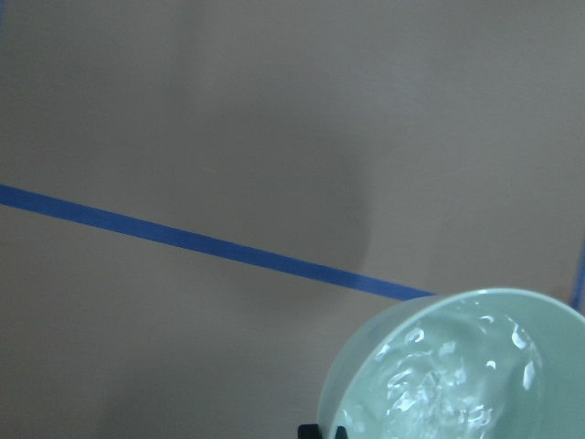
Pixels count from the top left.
Q1. Order point 331,251 and point 526,367 by distance to the camera: which is closest?
A1. Point 526,367.

Q2. Estimate the camera's range to point 534,221.
A2. 302 mm.

Q3. depth of point 114,361
A3. 246 mm.

Q4. 480 mm: is point 173,167 farther than that from the camera? Return a boolean.
A4. False

Q5. For this image, determine the depth of point 260,395.
A5. 266 mm.

